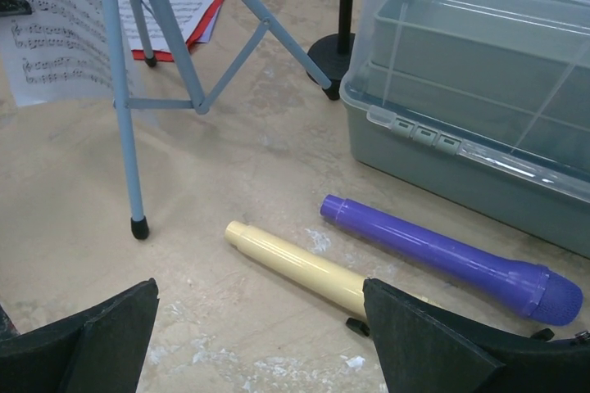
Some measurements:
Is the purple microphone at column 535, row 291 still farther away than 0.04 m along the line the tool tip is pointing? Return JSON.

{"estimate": true}

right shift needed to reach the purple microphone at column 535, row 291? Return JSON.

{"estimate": true}

